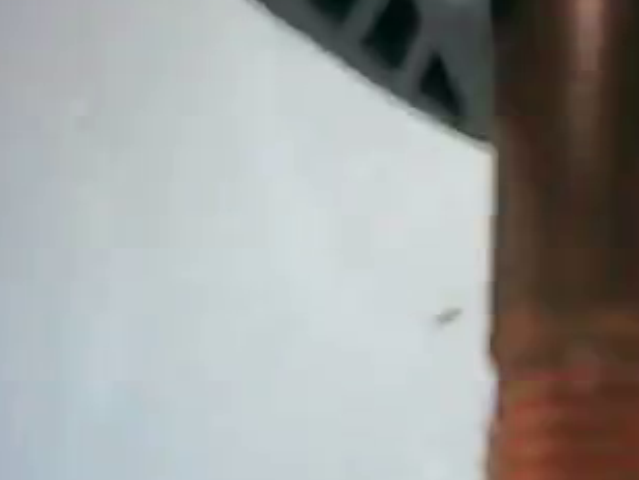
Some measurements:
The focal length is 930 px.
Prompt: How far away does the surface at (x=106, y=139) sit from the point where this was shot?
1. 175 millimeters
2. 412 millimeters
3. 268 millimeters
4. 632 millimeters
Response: 1

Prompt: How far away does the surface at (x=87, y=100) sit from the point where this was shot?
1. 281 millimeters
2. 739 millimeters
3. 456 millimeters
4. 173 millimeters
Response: 4

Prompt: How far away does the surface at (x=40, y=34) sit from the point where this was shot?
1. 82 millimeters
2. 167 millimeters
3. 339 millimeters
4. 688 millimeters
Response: 2

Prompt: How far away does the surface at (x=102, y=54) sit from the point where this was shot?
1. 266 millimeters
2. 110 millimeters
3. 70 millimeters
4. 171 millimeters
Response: 4

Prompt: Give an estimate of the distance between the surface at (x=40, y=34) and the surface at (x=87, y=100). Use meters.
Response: 0.013 meters

